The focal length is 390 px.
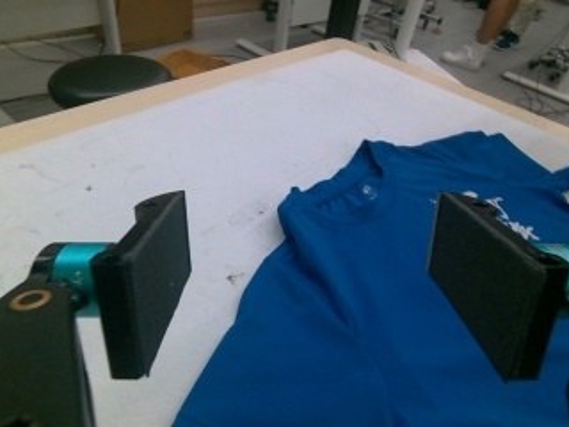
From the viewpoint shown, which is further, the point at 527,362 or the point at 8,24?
the point at 8,24

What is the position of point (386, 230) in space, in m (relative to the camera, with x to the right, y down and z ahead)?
(0.088, 0.015, 0.336)

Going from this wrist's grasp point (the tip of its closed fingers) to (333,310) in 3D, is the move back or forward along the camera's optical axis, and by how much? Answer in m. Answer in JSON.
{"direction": "forward", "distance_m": 0.146}

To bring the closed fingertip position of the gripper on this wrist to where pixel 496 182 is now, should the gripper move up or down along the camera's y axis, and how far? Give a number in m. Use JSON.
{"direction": "up", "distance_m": 0.035}

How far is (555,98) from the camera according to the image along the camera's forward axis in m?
2.449

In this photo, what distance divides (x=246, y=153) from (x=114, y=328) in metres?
0.336

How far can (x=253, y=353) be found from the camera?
0.235 metres

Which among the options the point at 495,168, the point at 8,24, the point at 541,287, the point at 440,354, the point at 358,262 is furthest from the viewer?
the point at 8,24

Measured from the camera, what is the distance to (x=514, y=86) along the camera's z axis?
2501 millimetres

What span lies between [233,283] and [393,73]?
0.490 meters

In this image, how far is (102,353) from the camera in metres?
0.226

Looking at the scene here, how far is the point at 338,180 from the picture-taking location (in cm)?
38.0

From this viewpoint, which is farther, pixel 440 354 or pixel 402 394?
pixel 440 354

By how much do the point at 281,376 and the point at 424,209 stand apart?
0.715 ft

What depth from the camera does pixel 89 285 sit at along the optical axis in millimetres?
76

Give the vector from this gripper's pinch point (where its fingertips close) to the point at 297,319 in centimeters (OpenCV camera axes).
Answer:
(0.1, 6.8, 14.3)

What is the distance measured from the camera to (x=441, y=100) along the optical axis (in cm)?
56.8

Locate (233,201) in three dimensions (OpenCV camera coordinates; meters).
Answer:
(-0.045, -0.010, 0.342)

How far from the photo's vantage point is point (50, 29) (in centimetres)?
148.9

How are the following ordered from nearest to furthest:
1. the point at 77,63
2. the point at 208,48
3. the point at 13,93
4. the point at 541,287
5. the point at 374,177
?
the point at 541,287, the point at 374,177, the point at 77,63, the point at 13,93, the point at 208,48

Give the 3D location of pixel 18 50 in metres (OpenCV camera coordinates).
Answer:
(-1.388, -0.850, 1.966)

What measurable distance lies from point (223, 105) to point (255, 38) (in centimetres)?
223.7

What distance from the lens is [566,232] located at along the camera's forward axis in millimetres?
369

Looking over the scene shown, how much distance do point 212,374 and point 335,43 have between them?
2.109 ft

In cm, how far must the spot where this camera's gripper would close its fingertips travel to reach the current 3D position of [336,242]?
20.6

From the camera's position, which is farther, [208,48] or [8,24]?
[208,48]

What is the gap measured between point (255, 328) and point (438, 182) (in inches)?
10.23
